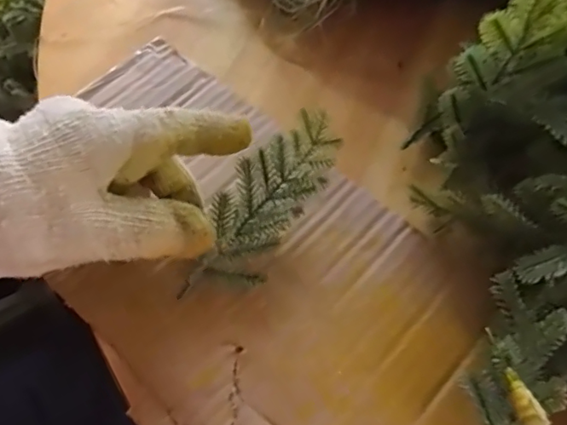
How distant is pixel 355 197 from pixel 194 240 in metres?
0.119

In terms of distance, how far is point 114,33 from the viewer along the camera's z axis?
1.277ft

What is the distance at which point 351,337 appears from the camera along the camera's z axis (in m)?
0.287

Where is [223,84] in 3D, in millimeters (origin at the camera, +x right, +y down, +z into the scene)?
(-42, -89, 368)

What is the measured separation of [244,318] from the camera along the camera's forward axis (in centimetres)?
29.0

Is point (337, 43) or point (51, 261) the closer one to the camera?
point (51, 261)

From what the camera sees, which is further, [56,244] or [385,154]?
[385,154]

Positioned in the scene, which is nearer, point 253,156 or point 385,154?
point 253,156

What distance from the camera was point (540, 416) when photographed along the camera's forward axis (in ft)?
0.640

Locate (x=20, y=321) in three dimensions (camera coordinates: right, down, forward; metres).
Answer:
(-0.273, 0.113, 0.536)

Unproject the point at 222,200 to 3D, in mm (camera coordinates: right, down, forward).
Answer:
(-33, -6, 285)

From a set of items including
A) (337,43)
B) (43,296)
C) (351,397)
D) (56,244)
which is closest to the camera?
(56,244)

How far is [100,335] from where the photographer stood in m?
0.288

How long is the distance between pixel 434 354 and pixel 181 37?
11.04 inches

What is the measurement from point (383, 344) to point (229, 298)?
0.087 m

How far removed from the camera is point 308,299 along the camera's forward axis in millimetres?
295

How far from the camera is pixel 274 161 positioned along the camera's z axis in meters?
0.298

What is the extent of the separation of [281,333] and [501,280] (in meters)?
0.114

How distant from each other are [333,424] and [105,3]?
34.7 cm

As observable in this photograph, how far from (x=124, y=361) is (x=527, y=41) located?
26.8cm

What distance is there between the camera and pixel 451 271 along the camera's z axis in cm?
30.7

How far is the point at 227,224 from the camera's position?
29.0 cm

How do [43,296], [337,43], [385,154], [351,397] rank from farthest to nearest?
1. [43,296]
2. [337,43]
3. [385,154]
4. [351,397]
